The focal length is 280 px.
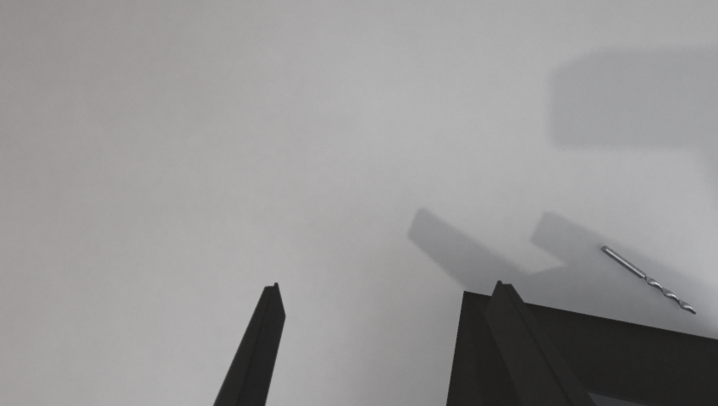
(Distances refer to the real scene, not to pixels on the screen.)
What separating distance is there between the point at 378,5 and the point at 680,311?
10.36 inches

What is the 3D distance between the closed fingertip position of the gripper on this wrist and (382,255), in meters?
0.092

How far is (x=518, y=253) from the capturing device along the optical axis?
0.172 meters

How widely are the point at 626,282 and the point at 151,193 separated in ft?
1.060

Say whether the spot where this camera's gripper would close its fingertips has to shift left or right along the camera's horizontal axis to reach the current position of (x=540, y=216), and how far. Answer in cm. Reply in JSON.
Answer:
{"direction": "right", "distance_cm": 10.3}

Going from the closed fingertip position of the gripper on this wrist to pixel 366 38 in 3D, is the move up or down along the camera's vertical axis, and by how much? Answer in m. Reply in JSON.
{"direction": "up", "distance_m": 0.145}

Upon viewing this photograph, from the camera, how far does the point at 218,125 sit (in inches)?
8.05

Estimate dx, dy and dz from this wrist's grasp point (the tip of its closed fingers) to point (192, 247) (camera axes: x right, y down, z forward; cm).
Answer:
(-13.2, 0.1, 11.2)

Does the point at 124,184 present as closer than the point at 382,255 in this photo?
No

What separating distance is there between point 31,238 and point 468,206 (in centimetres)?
34.1

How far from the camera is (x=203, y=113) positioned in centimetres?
20.6

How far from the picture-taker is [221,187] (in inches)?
7.98

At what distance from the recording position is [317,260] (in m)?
0.191

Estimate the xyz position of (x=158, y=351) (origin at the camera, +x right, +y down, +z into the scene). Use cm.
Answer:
(-14.9, 11.1, 20.7)

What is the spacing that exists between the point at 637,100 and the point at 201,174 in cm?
28.8

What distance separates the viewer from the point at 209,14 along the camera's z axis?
208mm

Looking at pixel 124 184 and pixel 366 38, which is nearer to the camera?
pixel 366 38

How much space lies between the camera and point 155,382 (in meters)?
0.207

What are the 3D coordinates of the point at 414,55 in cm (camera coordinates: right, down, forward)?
(3.7, -9.8, 18.5)

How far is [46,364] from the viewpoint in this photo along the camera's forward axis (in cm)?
22.1

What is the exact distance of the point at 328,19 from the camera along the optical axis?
194 mm

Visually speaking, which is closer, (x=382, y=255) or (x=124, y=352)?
(x=382, y=255)

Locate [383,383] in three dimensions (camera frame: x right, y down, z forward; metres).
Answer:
(0.016, 0.119, 0.182)

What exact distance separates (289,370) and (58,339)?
192 millimetres

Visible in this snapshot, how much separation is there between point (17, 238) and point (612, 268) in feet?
1.431
